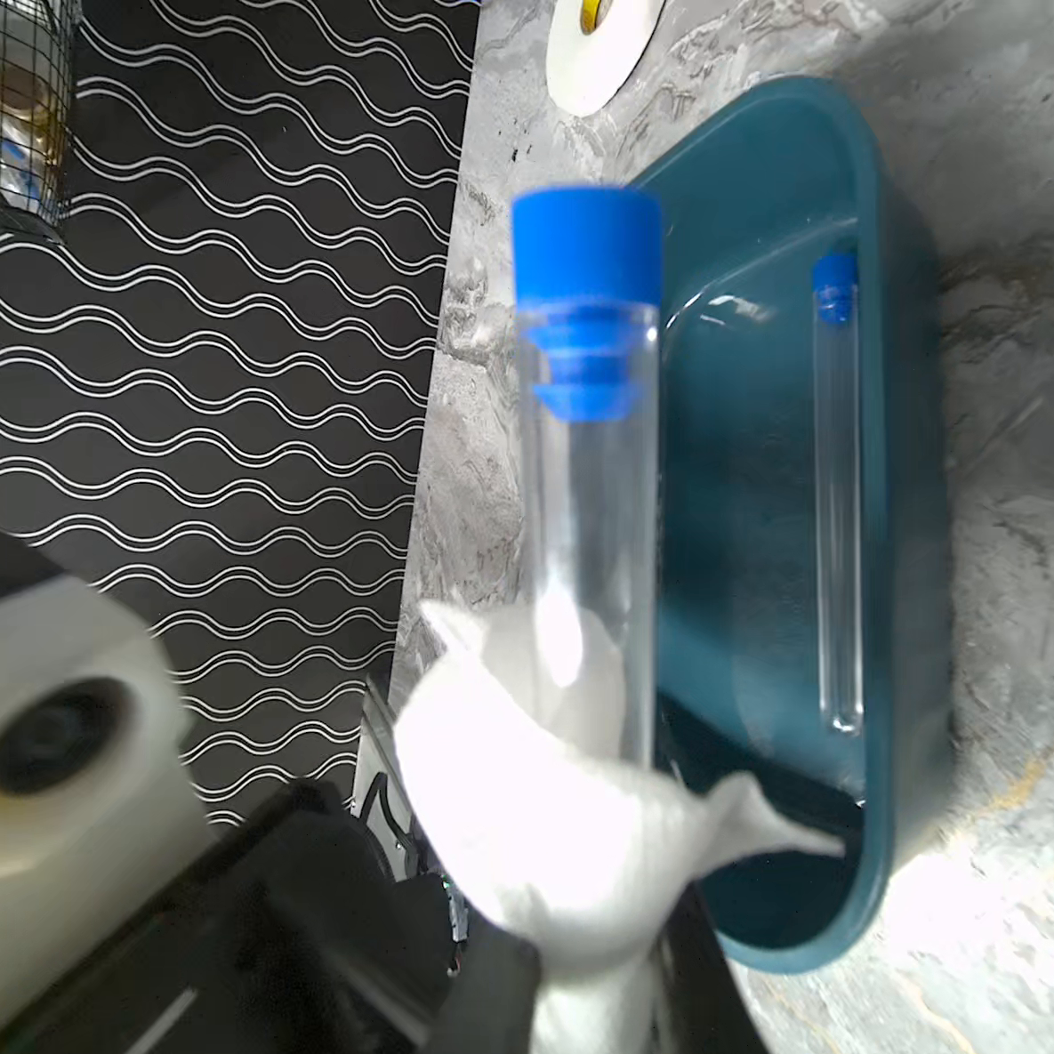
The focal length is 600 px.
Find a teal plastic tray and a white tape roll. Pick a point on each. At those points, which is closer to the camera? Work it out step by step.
Teal plastic tray: pixel (772, 190), depth ~ 21.9 cm
White tape roll: pixel (589, 60), depth ~ 37.5 cm
Comparison: 21.9 < 37.5
Answer: teal plastic tray
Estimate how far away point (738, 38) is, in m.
0.28
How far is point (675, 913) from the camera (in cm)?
7.5
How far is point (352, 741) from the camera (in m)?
0.70
